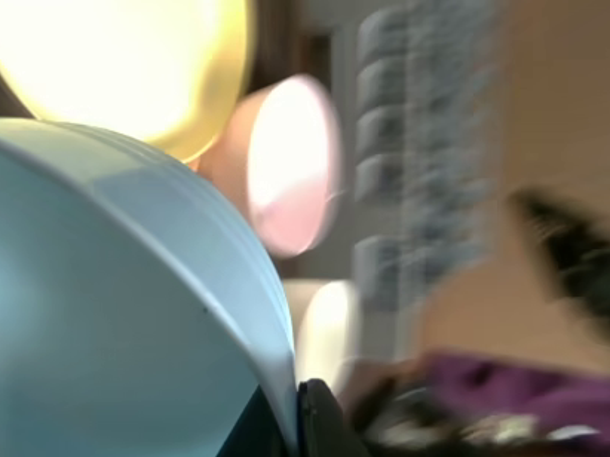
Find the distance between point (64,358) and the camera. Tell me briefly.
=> 136 mm.
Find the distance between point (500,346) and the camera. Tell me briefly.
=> 1042 mm.
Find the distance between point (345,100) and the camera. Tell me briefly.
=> 424 mm.
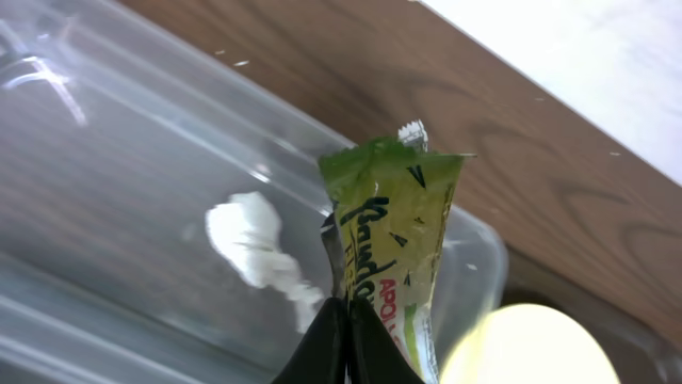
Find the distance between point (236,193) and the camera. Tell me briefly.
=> 245 mm.
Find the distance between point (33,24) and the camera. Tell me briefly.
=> 222 mm.
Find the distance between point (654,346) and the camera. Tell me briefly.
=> 337 mm.
